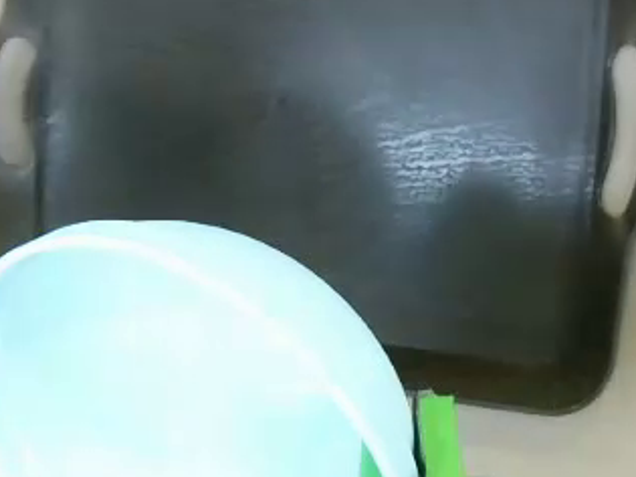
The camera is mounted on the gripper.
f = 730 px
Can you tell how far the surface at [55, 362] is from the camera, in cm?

16.6 cm.

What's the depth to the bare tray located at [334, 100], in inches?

15.5 in.

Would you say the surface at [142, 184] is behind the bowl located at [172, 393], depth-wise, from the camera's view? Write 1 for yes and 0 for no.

1

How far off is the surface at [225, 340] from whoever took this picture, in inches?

6.3 in.

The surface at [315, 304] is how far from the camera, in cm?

12.9 cm.

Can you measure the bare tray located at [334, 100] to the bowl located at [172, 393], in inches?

10.0 in.

